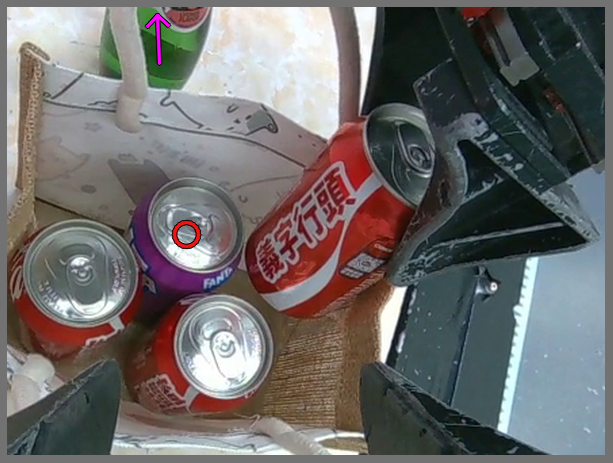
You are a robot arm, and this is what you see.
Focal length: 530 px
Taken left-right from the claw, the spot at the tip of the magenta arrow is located 5.1 centimetres to the left.
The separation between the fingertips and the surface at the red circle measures 14.4 centimetres.
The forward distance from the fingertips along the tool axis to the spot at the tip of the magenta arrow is 25.7 centimetres.
